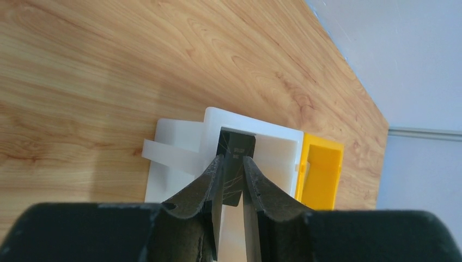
The approach-axis offset between the TCP and the yellow bin at (321, 158) is 9 cm.
Centering the tool tip on the yellow bin at (321, 158) calls for a sideways translation of 12 cm right.
